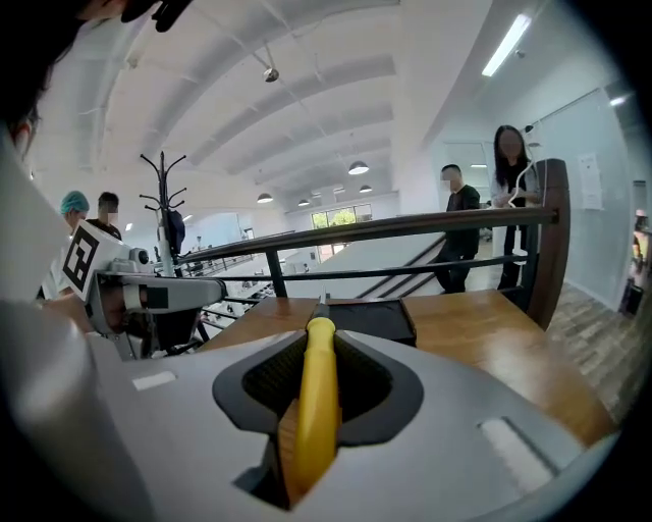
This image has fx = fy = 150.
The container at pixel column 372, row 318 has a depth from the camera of 35 cm.
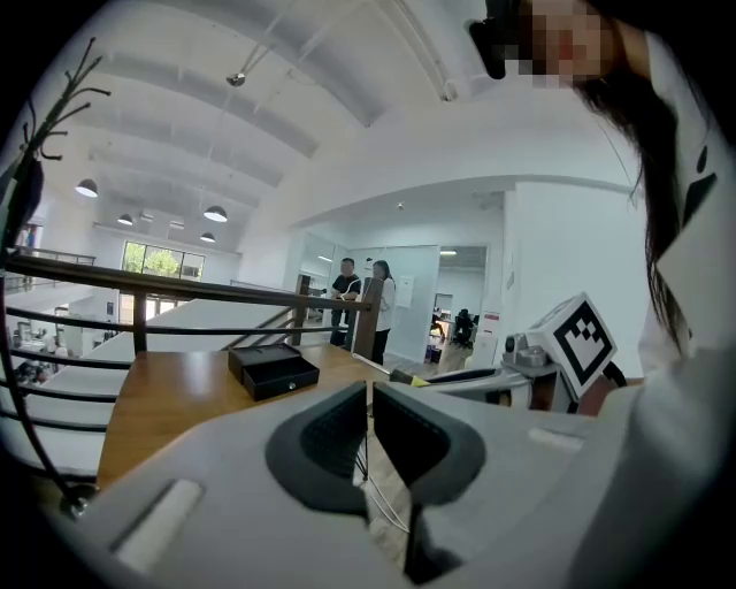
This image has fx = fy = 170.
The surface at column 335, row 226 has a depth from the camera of 407 cm.
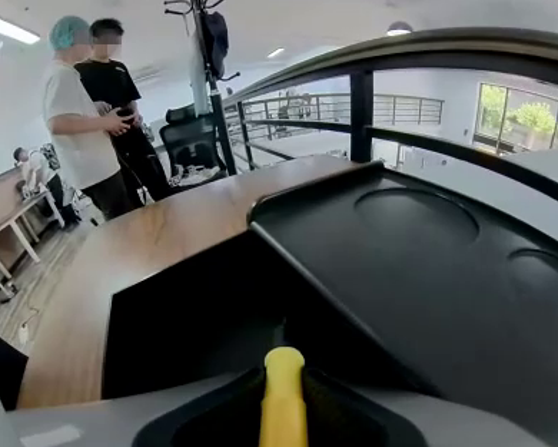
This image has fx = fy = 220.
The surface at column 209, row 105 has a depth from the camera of 93 cm.
